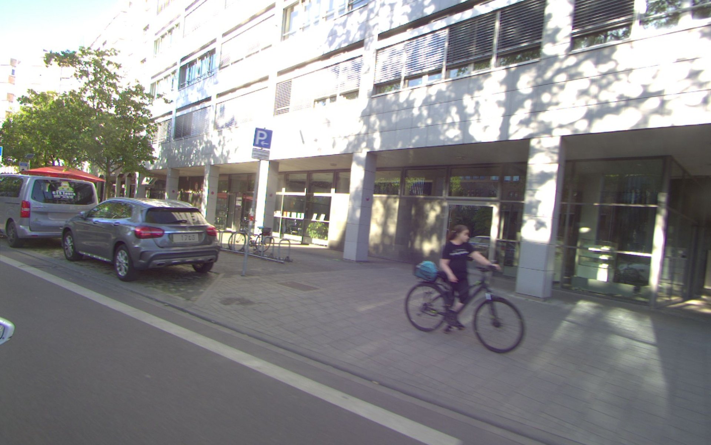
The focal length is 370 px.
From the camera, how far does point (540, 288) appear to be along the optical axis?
8416mm

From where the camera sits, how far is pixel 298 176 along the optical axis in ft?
68.7

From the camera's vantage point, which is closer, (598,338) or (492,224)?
(598,338)

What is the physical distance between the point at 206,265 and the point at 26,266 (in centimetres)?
379

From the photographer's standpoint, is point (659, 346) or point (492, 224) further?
point (492, 224)

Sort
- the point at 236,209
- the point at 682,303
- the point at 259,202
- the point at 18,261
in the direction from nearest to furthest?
the point at 18,261
the point at 682,303
the point at 259,202
the point at 236,209

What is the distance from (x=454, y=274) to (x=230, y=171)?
761 inches

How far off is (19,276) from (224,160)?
1363cm

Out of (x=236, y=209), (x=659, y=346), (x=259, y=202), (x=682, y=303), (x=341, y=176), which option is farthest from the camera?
(x=236, y=209)

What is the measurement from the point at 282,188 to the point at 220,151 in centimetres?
539

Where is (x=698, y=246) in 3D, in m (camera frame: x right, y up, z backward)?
(12.12, -0.49, -12.96)

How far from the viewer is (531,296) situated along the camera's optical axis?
28.1 ft

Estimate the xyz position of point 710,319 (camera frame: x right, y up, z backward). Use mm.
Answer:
(8388, -1981, -8681)

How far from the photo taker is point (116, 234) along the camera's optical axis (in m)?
6.93

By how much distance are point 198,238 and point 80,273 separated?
2.62m

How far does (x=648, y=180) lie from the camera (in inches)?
477

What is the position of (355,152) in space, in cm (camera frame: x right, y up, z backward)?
(-5, 269, -1276)

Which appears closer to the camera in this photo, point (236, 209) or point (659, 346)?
point (659, 346)

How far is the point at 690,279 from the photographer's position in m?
13.0

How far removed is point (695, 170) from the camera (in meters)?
10.1

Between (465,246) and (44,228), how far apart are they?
10.6 m

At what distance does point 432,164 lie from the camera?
13.1 meters

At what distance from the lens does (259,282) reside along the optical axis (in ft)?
25.8
